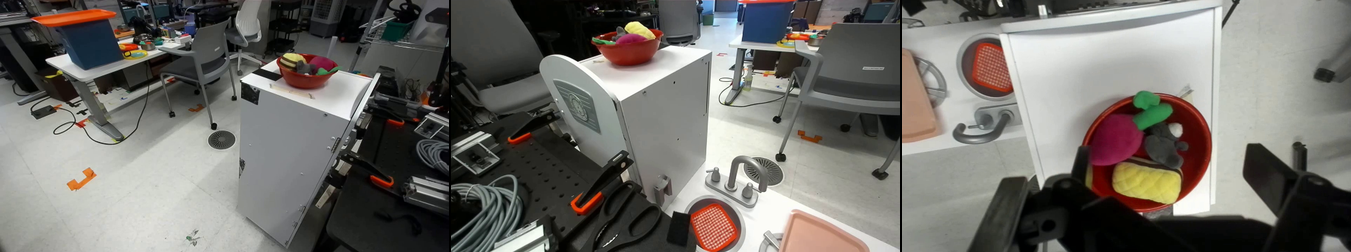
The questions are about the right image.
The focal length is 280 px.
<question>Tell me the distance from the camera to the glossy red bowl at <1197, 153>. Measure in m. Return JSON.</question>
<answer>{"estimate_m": 0.355}</answer>
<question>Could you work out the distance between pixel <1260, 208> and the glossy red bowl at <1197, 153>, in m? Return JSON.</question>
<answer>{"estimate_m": 1.544}</answer>
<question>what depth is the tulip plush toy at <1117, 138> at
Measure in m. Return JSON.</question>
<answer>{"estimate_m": 0.312}</answer>
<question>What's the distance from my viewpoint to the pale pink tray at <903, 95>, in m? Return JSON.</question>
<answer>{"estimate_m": 0.631}</answer>
